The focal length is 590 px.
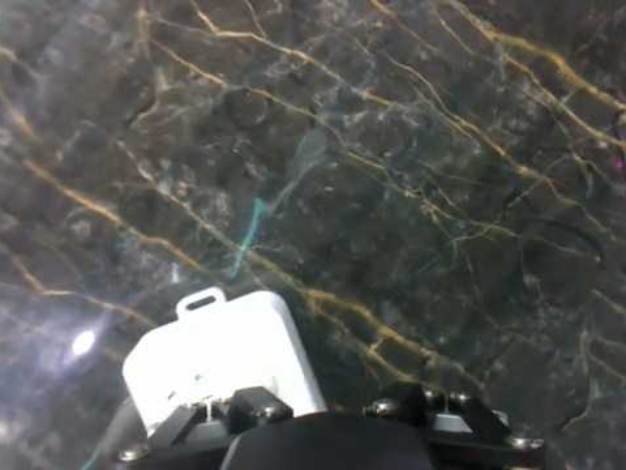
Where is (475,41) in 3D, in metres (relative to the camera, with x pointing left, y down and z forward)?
(-0.074, -0.089, 0.266)

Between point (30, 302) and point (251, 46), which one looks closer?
point (251, 46)

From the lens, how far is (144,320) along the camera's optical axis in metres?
0.292

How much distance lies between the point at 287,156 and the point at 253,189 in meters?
0.023

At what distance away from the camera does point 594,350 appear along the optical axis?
288 mm

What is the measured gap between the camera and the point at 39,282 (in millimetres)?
291

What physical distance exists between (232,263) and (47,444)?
0.133m

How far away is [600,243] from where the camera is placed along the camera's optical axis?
27.9cm

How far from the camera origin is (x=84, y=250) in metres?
0.288

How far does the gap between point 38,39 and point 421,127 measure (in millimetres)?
179

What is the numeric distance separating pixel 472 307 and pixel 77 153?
20.2 centimetres

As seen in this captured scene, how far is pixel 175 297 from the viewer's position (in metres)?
0.290

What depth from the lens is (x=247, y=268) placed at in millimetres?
287

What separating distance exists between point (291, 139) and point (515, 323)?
0.142m

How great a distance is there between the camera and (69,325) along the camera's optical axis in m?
0.294

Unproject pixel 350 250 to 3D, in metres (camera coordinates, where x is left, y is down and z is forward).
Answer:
(-0.018, 0.007, 0.284)

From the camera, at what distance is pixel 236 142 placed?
27.7 cm

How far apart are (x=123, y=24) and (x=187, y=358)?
152 millimetres

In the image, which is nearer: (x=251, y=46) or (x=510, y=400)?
(x=251, y=46)

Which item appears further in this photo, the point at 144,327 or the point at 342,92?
the point at 144,327

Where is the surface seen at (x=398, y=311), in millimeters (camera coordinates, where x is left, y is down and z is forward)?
(-42, 38, 288)
